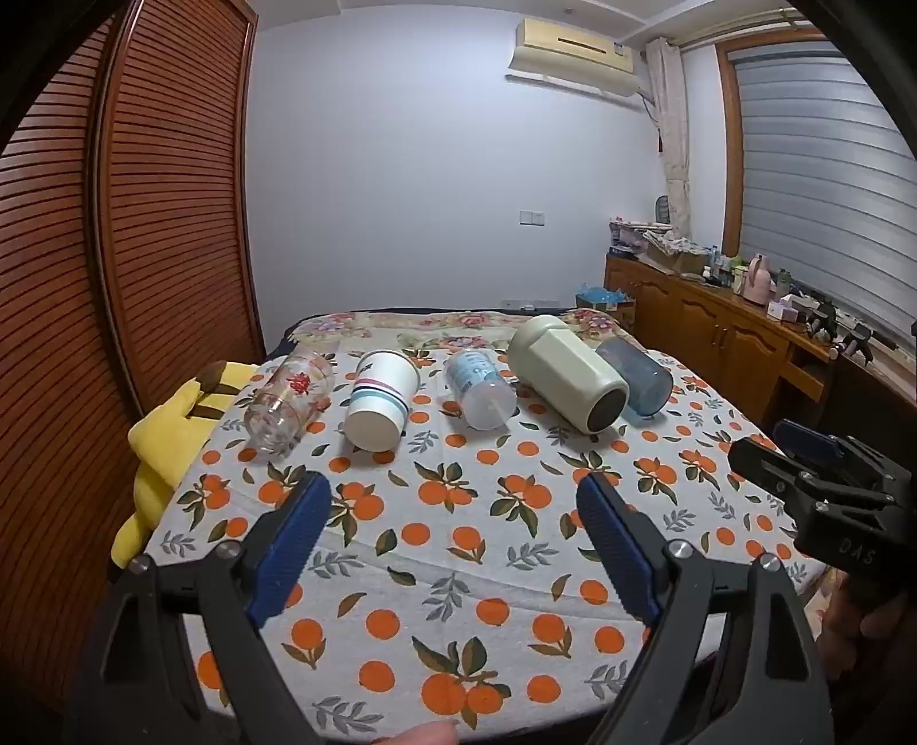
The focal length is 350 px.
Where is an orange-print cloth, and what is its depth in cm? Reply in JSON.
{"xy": [458, 549], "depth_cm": 22.7}
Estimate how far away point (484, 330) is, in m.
1.373
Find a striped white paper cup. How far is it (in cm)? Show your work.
Location: (383, 399)
Edge pixels: (350, 392), (410, 409)
Apparent size = sqrt((410 - 350)**2 + (409 - 392)**2) = 62 px
True size ~ 5.7 cm
Distance = focal length * true size / apparent size = 350 * 5.7 / 62 = 32.2 cm
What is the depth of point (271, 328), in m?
2.207
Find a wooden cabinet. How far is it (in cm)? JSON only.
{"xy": [715, 333], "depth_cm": 132.3}
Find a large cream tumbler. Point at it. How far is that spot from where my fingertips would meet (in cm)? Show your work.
Where the fingertips would meet: pixel (454, 472), depth ~ 13.1 cm
Large cream tumbler: pixel (564, 372), depth ~ 34.4 cm
Forward = object depth - fingertip depth = 34.4 - 13.1 = 21.3 cm
Right of the fingertips ~ 11.1 cm
Down from the fingertips ~ -4.3 cm
Distance = sqrt(forward**2 + right**2 + down**2) = sqrt(21.3**2 + 11.1**2 + (-4.3)**2) = 24.4 cm
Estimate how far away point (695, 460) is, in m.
0.306
